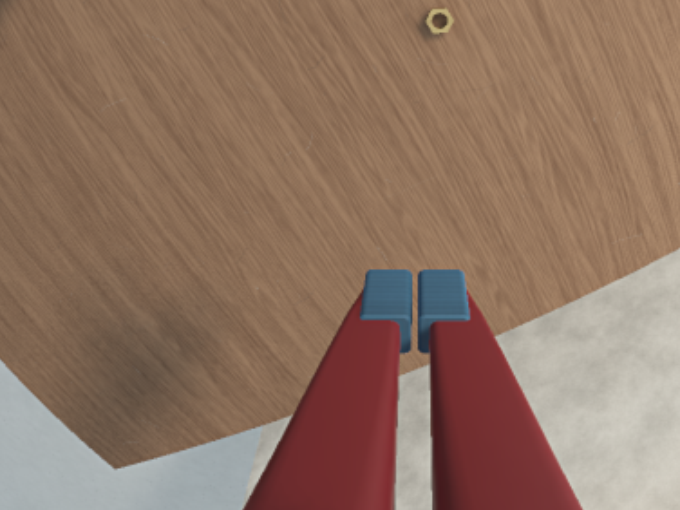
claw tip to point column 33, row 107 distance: 40 cm.
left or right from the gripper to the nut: Right.
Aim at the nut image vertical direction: Up.
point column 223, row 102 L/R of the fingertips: Left.
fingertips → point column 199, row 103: 29 cm.
